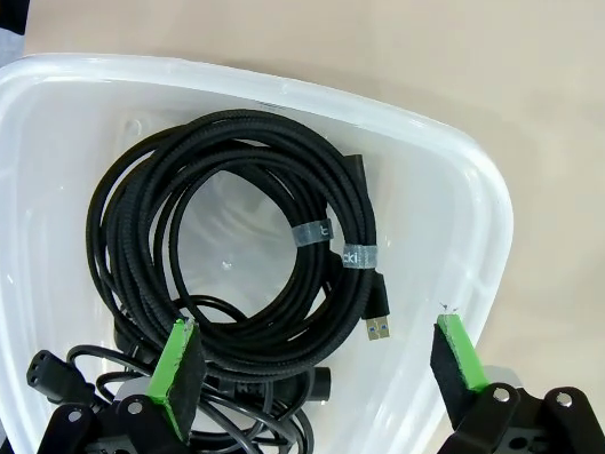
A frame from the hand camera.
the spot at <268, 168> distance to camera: 20 centimetres.
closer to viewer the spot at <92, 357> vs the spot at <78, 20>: The spot at <78, 20>.
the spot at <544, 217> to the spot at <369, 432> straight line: 23 centimetres.
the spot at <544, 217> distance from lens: 26 centimetres.
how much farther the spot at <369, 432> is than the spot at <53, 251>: 13 centimetres.
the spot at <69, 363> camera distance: 20 centimetres.
